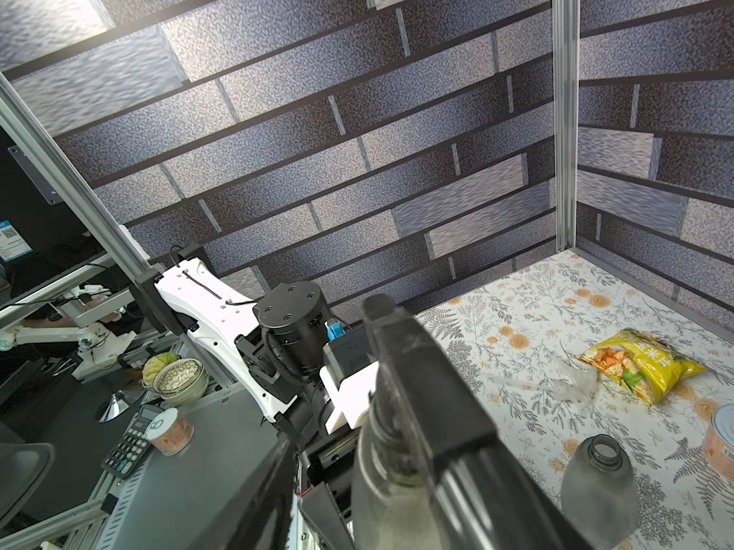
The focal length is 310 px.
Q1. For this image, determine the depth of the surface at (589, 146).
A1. Close to 694 mm.

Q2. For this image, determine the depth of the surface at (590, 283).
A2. Close to 701 mm.

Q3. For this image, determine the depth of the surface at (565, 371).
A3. Close to 558 mm.

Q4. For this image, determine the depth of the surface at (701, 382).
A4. Close to 462 mm.

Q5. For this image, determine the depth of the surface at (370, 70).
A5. Close to 613 mm.

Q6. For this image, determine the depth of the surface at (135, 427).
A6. Close to 824 mm.

